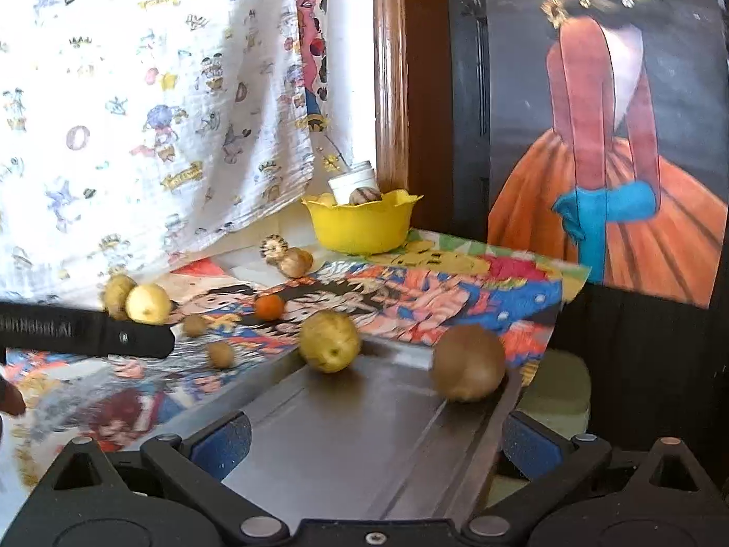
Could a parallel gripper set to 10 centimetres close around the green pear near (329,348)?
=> yes
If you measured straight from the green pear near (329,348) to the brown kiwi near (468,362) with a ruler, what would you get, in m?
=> Roughly 0.109 metres in a straight line.
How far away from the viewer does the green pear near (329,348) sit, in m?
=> Depth: 0.304 metres.
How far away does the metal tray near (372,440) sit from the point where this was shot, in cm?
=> It's roughly 24.5 centimetres from the lens.
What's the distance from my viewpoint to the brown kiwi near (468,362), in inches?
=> I'd say 10.3 inches.
